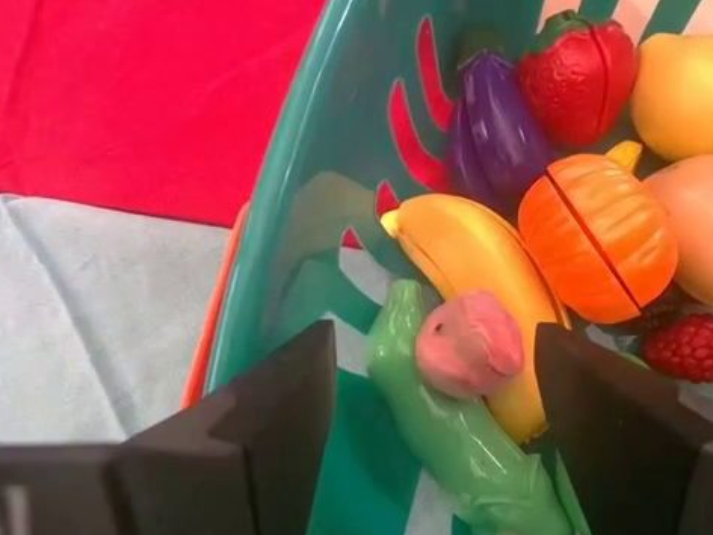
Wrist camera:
closer one? the spot at x=132, y=82 / the spot at x=694, y=38
spot at x=694, y=38
What distance separates the spot at x=668, y=136 from the camera (cm)?
17.0
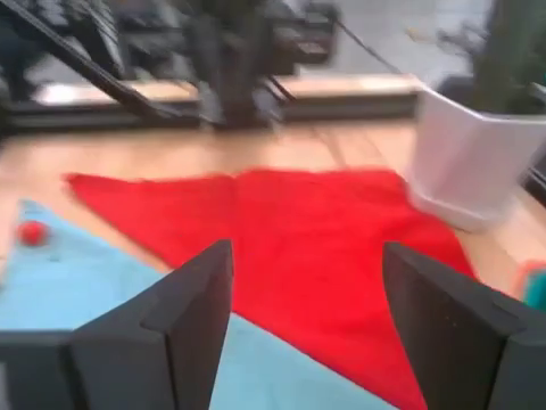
closer one? the spot at x=222, y=177 / the spot at x=315, y=289
spot at x=315, y=289
What distance separates the spot at x=411, y=24 from the camera (cm)?
423.3
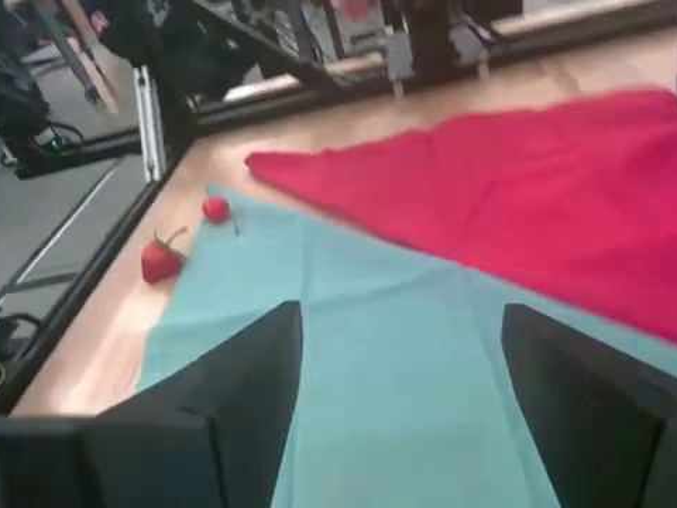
closer one? the spot at x=59, y=167 / the spot at x=433, y=345
spot at x=433, y=345
What distance separates the spot at x=375, y=431 from the camera (cm)?
23.3
